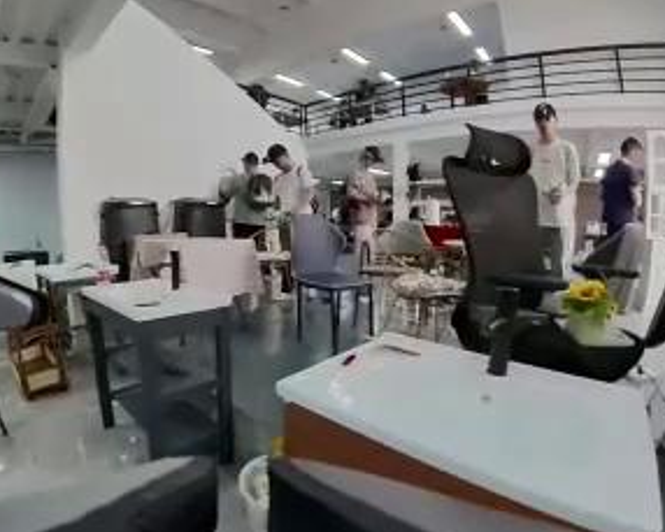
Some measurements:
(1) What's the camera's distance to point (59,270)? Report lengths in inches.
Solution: roughly 79.6 in
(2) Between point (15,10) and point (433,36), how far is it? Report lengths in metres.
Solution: roughly 7.660 m
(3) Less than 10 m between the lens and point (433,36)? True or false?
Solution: true
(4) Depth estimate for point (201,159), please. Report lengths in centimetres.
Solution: roughly 418.5 cm
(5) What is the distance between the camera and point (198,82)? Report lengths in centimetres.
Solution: roughly 410.9 cm
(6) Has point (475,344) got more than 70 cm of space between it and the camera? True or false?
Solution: true
